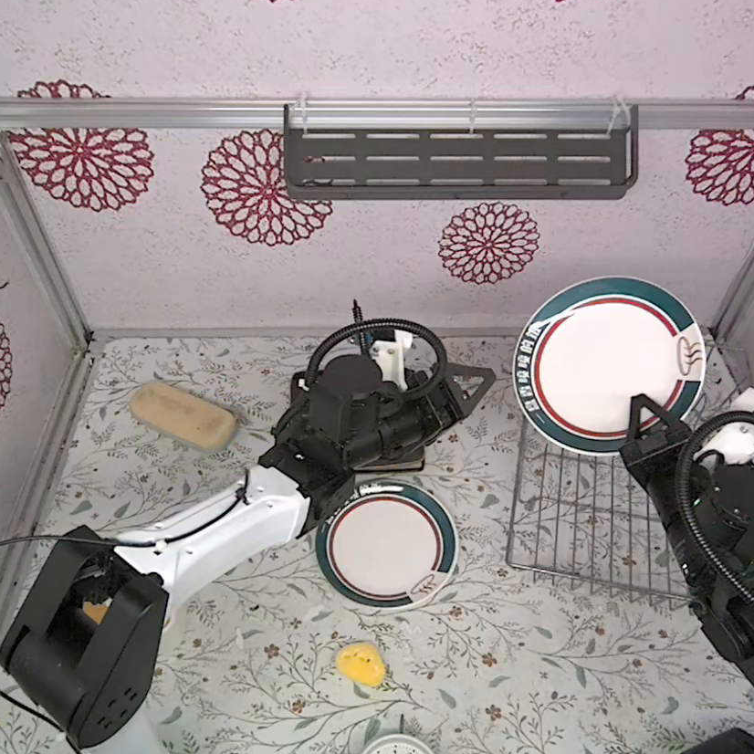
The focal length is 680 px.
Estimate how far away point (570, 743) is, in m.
0.81
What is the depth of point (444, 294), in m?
1.23
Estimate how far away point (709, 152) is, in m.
1.02
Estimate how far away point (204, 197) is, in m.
1.06
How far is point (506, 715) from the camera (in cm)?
82.8
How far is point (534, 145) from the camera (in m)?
0.97
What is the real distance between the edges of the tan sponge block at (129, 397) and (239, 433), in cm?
18.8
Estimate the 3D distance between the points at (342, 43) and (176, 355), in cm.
58.9
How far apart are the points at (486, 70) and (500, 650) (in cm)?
76.8
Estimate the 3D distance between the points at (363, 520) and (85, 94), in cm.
70.8
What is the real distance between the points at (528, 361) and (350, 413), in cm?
25.8
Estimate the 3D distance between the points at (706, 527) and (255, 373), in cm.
80.5
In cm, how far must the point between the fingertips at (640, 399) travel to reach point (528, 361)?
12.8
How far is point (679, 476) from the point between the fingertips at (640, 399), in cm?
18.9
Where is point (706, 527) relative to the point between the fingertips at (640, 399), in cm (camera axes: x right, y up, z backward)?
-2.1, -10.2, 19.0
